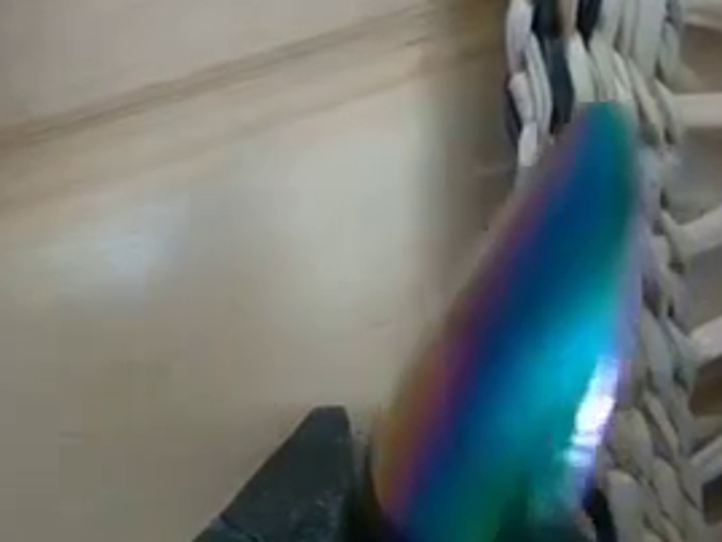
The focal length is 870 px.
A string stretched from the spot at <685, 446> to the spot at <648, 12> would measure 0.06 metres.
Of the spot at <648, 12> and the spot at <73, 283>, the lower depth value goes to the spot at <73, 283>.
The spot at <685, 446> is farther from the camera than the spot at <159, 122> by 0.03 metres.
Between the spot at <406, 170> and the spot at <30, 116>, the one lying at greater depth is the spot at <406, 170>.
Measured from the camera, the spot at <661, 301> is 0.12 metres away.
